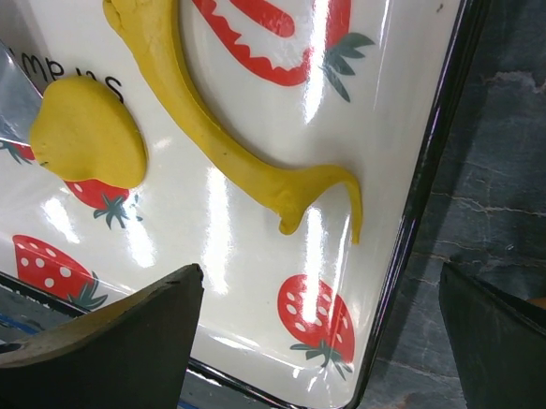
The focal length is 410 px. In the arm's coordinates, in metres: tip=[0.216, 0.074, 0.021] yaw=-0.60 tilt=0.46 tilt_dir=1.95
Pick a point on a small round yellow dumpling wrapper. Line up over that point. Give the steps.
Small round yellow dumpling wrapper: at (87, 140)
Going straight down, the gripper lands at: (335, 248)
Offset right in the picture: about -0.114 m
Offset up in the picture: about 0.030 m
Picture right, in the arm's axes = (cos(yaw), sin(yaw)) = (cos(-0.60), sin(-0.60)) = (0.825, -0.565)
Picture up, in the arm's axes = (-sin(yaw), cos(yaw)) = (0.565, 0.825)
Move = offset right * picture right + offset up * picture up = -0.114 * (0.825, -0.565) + 0.030 * (0.565, 0.825) = (-0.077, 0.089) m
Target = tip + move = (0.216, 0.074) + (-0.077, 0.089) = (0.139, 0.163) m
Distance to move = sqrt((-0.077)^2 + 0.089^2) = 0.118 m
Lined up to begin with (within 0.02 m)? 0.118 >= 0.02, so no
